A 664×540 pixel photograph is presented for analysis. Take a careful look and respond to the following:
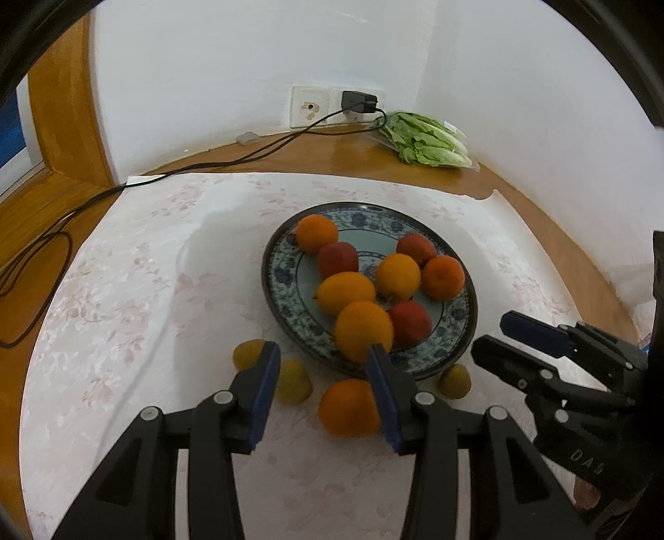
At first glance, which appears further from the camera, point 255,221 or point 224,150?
point 224,150

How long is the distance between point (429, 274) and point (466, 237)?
0.134 meters

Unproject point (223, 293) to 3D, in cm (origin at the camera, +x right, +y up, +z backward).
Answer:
(-7.4, -0.7, -18.2)

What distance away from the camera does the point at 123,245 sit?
198 mm

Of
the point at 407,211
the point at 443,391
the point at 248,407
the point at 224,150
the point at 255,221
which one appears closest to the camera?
the point at 248,407

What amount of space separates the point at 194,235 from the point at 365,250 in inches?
6.34

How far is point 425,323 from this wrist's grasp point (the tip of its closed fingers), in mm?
71

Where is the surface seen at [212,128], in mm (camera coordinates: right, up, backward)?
(-180, 257, -335)

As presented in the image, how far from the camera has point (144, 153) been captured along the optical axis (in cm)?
28.2

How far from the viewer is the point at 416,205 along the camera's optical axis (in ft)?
0.987

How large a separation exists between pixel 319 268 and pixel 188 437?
0.143 m

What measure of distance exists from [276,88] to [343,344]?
444mm

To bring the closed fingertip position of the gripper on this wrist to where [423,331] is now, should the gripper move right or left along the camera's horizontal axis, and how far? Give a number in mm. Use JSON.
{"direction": "right", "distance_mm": 65}

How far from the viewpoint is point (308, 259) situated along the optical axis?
0.206 meters

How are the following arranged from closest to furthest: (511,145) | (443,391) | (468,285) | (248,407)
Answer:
(248,407)
(443,391)
(468,285)
(511,145)

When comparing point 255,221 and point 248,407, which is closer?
point 248,407

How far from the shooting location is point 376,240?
0.235m

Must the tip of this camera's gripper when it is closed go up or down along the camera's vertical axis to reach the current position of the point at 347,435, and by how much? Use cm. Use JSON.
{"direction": "down", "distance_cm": 4.4}

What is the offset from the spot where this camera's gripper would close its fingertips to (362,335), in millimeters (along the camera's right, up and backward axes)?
(22, 7, -4)

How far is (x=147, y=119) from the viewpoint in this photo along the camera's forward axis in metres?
0.248

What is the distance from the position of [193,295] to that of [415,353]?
16.7 centimetres

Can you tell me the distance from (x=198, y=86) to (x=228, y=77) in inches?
2.02

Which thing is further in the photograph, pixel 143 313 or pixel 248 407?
pixel 143 313

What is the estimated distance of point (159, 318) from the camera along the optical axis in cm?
16.0

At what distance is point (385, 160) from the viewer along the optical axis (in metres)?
0.390

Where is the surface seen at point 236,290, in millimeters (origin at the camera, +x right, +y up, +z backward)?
(-65, -5, -186)

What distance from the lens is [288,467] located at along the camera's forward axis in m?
0.115
